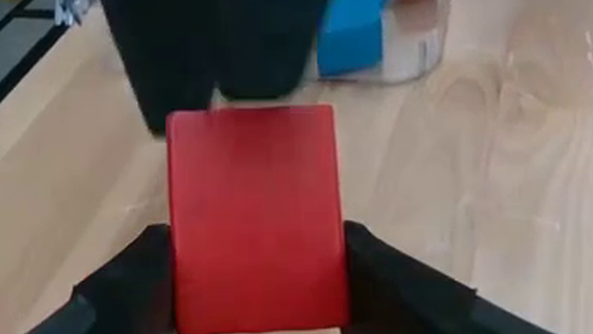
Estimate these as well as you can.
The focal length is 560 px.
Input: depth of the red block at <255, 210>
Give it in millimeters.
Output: ~97 millimetres.
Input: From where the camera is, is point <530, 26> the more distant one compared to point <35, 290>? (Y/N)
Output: Y.
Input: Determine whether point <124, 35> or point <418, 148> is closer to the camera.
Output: Point <124, 35>.
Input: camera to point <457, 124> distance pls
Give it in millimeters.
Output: ~304 millimetres.
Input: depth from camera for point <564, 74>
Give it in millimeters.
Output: ~317 millimetres.
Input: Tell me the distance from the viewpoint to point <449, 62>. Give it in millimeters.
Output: ~338 millimetres.
